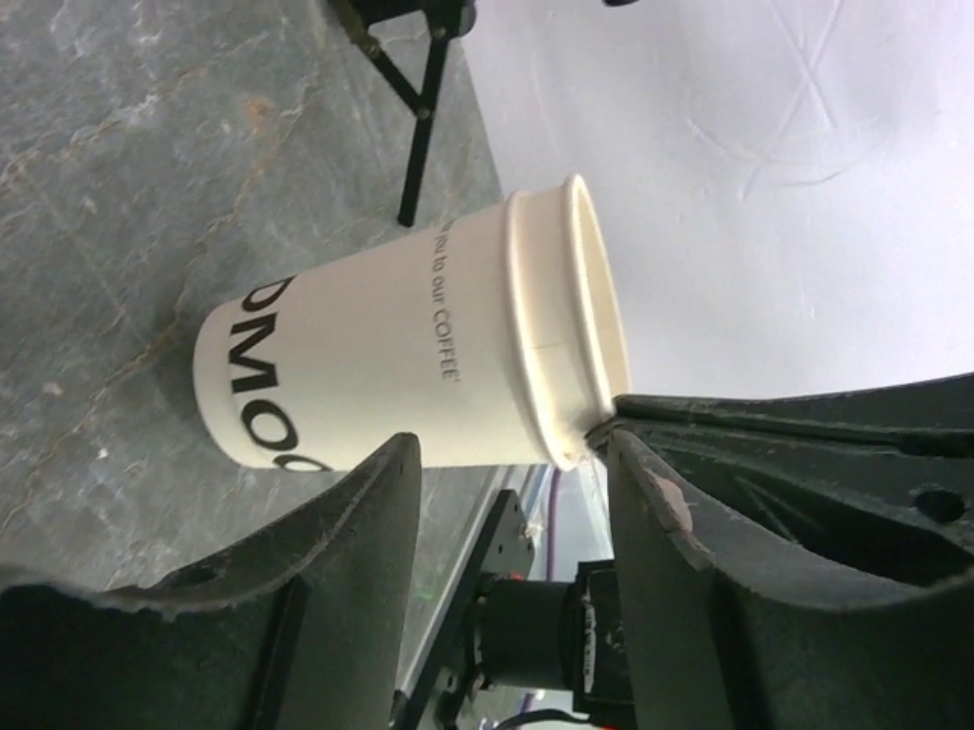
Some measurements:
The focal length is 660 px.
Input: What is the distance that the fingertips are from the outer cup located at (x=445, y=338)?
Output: 4.3 cm.
